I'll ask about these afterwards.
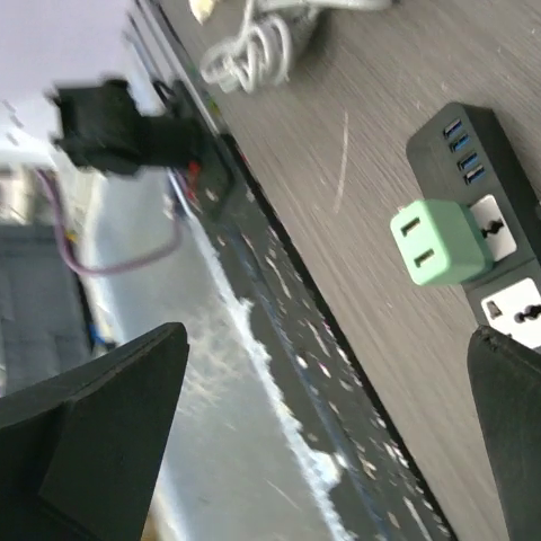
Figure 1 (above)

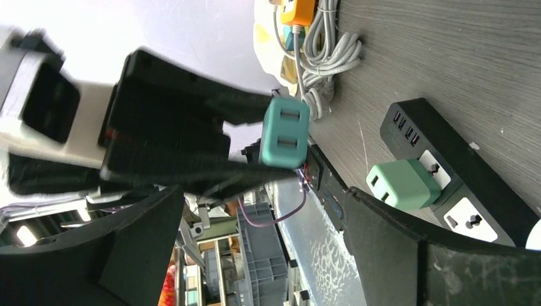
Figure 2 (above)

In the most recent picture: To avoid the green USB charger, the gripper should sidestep left.
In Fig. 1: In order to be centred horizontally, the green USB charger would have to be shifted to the left.
